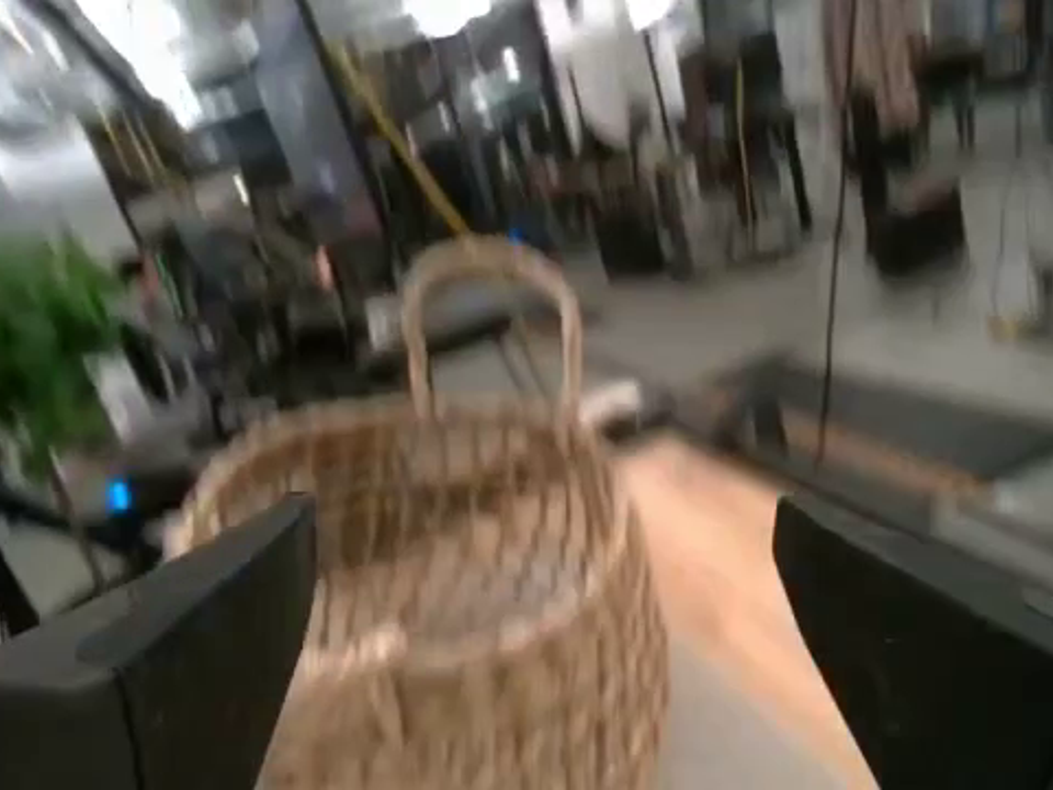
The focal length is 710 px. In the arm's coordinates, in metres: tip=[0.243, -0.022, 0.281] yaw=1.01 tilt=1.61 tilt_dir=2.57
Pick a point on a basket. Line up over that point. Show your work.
Basket: pixel (479, 683)
Going straight down, the gripper lands: below the image
Error right in the image ≈ -0.054 m
Error up in the image ≈ 0.122 m
Image right, in the arm's axes = (cos(yaw), sin(yaw)) = (cos(1.01), sin(1.01)) = (0.532, 0.847)
Image up, in the arm's axes = (-sin(yaw), cos(yaw)) = (-0.847, 0.532)
Move = error right · image right + error up · image up = -0.054 · (0.532, 0.847) + 0.122 · (-0.847, 0.532) = (-0.132, 0.019) m
New position = tip + move = (0.243, -0.022) + (-0.132, 0.019) = (0.111, -0.003) m
Distance to move = √((-0.132)² + 0.019²) = 0.133 m
Lined up to begin with (within 0.02 m)? 0.133 ≥ 0.02, so no
